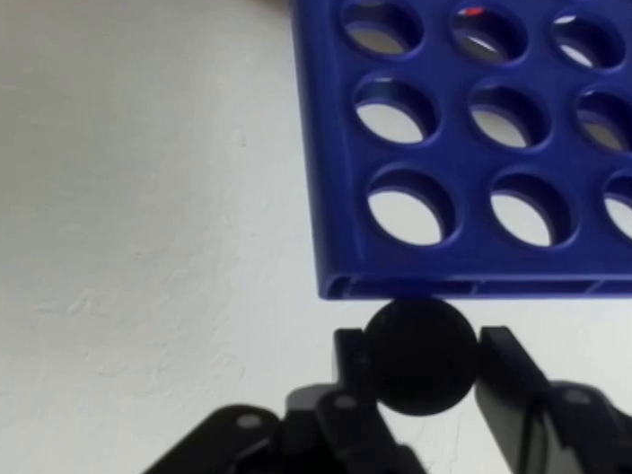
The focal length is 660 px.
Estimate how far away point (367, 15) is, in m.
0.199
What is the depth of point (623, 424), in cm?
12.4
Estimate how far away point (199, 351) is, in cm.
29.7
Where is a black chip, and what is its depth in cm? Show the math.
Position in the image: (420, 373)
Edges: (417, 298), (426, 415)
Size in pixels = sqrt((426 - 417)^2 + (415 - 298)^2) = 117 px
True size: about 2.9 cm
Depth = focal length * true size / size in pixels = 660 * 2.9 / 117 = 16.4 cm
